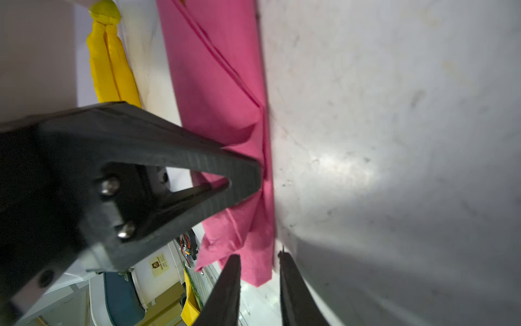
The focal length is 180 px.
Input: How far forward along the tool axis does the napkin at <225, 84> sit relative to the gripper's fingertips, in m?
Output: 0.026m
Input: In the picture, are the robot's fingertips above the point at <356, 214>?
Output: no
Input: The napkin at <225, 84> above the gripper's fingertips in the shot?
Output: yes
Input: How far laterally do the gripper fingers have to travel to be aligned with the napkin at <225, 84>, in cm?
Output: left by 1.3cm
